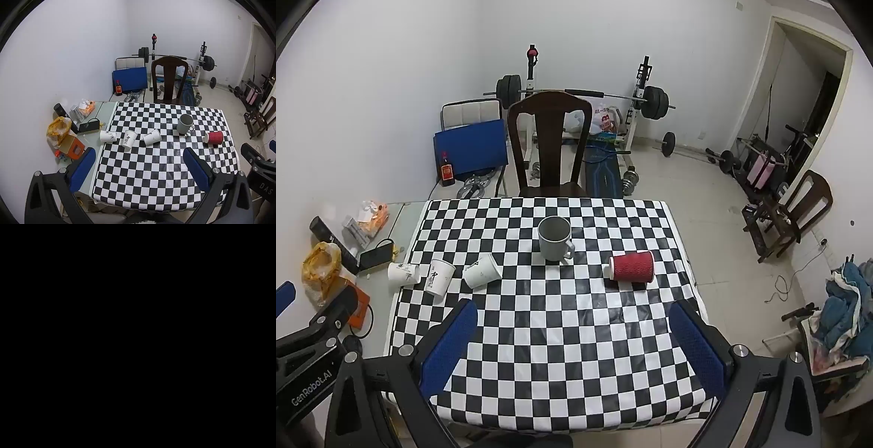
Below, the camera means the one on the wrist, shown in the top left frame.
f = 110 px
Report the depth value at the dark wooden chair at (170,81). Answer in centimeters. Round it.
110 cm
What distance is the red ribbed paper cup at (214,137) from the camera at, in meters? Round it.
0.48 m
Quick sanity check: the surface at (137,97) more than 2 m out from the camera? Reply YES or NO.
NO
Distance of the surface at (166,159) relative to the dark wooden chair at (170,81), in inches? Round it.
35 in
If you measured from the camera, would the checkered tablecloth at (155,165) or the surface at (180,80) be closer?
The checkered tablecloth at (155,165)
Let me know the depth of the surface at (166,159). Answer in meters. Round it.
0.50 m
